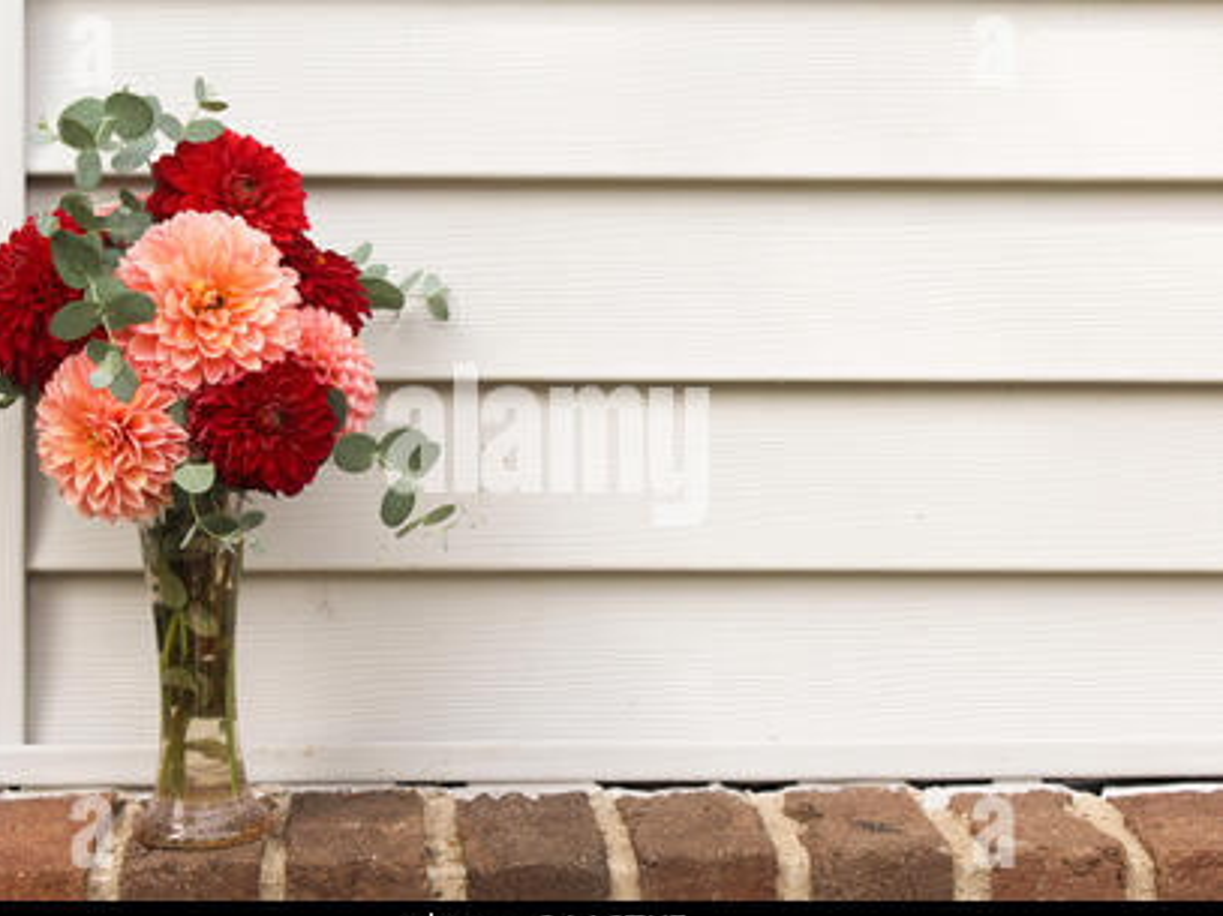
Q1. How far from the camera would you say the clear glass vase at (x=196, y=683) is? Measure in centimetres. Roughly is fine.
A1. About 131cm.

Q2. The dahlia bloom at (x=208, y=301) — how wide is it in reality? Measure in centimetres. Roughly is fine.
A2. About 10cm.

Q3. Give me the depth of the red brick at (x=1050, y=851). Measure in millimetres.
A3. About 1329mm.

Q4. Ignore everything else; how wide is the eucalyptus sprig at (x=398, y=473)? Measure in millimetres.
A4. About 67mm.

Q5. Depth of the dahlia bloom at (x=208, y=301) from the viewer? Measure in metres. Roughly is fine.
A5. About 1.24m.

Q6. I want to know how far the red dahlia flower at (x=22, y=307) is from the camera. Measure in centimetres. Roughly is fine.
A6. About 127cm.

